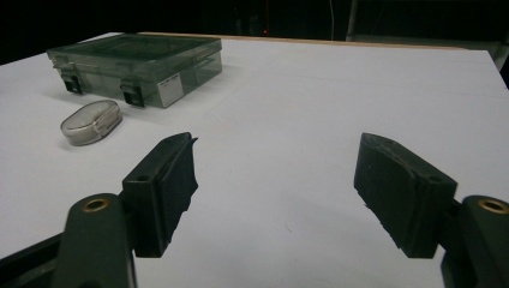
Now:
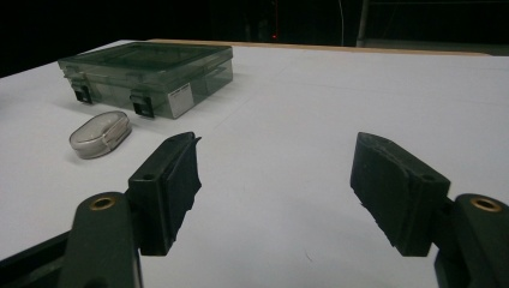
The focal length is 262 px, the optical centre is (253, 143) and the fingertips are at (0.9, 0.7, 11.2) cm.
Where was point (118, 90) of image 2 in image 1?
[108, 80]
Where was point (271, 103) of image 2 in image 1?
[259, 93]
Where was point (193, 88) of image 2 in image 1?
[183, 78]
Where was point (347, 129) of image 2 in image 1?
[339, 120]
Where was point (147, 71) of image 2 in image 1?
[136, 61]
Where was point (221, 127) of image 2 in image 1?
[210, 117]
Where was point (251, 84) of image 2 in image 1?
[240, 75]
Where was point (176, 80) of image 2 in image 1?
[165, 70]
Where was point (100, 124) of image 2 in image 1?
[91, 112]
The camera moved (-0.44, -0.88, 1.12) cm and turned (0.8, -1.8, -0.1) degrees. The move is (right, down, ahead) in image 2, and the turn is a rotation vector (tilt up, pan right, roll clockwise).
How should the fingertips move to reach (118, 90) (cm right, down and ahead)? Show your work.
Match in image 1: (108, 80)
Lens distortion: small
With the camera's turn undone = (108, 80) rotated by (-0.8, 1.8, 0.1) degrees = (119, 85)
Disparity in y = 85 − 90 = -5 px, too small to triangulate
Depth by eye ≈ 30.9 cm
Right of the camera ≈ -16.1 cm
Down from the camera ≈ -6.3 cm
Offset = (right, down, depth) − fingertips = (-16.1, -6.3, 30.9) − (0.9, 0.7, 11.2) = (-17.0, -7.0, 19.7) cm
Between the fingers? no
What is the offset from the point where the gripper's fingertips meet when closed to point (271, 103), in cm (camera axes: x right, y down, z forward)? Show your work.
Match in image 1: (259, 93)
Lens distortion: small
With the camera's turn undone = (259, 93) rotated by (-0.8, 1.8, 0.1) degrees = (267, 97)
Disparity in y = 97 − 103 = -6 px, too small to triangulate
Depth by eye ≈ 30.2 cm
Right of the camera = (x − centre x) × depth ÷ focal length = (271 − 253) × 30.2 ÷ 262 = 2.1 cm
Down from the camera = (y − centre y) × depth ÷ focal length = (103 − 143) × 30.2 ÷ 262 = -4.6 cm
Offset = (right, down, depth) − fingertips = (2.1, -4.6, 30.2) − (0.9, 0.7, 11.2) = (1.2, -5.3, 19.0) cm
Between the fingers? no
